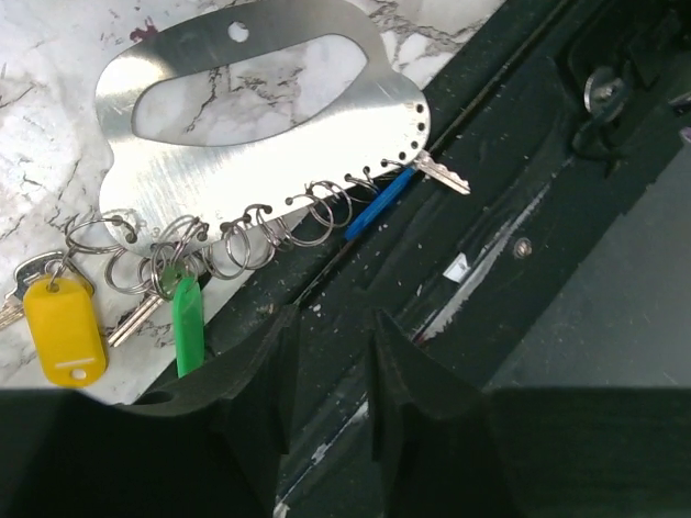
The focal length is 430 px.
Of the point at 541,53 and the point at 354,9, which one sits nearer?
the point at 354,9

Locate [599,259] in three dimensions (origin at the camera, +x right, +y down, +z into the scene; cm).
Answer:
(16.4, 0.0, 27.4)

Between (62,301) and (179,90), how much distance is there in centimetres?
9.3

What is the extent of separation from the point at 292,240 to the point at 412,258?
0.067 meters

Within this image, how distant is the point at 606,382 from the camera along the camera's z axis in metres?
0.304

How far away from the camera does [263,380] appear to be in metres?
0.092

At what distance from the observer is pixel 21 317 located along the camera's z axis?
0.542ft

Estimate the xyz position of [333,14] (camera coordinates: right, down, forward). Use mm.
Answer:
(-5, -105, 184)

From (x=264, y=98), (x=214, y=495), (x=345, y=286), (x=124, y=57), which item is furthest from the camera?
(x=345, y=286)

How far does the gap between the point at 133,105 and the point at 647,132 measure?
289 mm

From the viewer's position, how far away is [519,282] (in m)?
0.252

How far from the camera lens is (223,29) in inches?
6.69

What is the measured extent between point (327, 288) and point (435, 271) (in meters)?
0.061

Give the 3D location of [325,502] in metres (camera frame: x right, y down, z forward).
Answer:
(-0.011, 0.134, 0.234)

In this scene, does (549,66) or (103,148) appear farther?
(549,66)

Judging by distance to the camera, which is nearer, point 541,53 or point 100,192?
point 100,192

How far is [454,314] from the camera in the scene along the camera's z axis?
0.788 ft

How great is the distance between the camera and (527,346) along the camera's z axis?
26.7 cm

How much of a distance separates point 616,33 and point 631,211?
108mm

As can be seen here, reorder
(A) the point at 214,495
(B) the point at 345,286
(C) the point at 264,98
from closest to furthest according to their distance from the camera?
(A) the point at 214,495 → (C) the point at 264,98 → (B) the point at 345,286

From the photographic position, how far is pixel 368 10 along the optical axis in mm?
189

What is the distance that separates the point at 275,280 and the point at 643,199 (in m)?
0.246

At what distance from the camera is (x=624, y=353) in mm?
305
